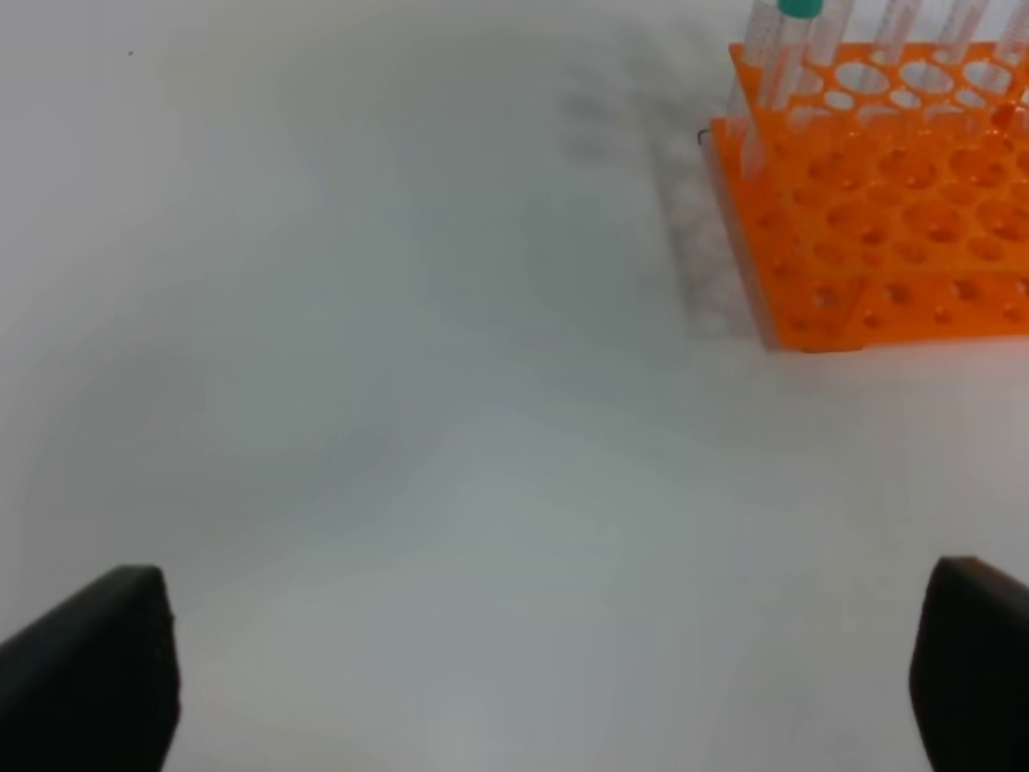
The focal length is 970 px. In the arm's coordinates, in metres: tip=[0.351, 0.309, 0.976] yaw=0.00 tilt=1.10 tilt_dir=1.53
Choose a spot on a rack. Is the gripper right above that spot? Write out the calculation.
Rack: at (901, 211)
Spot straight below the gripper: below the image
Offset right in the image: about 0.203 m
Offset up in the image: about 0.323 m
Image right, in the arm's axes = (cos(yaw), sin(yaw)) = (cos(0.00), sin(0.00)) = (1.000, 0.000)
Image up, in the arm's axes = (-sin(yaw), cos(yaw)) = (0.000, 1.000)
Move = offset right * image right + offset up * image up = 0.203 * (1.000, 0.000) + 0.323 * (0.000, 1.000) = (0.203, 0.323) m
Goal = tip + move = (0.351, 0.309) + (0.203, 0.323) = (0.554, 0.632) m
Distance to move = sqrt(0.203^2 + 0.323^2) = 0.381 m
Lined up (within 0.02 m)? 0.381 >= 0.02, so no
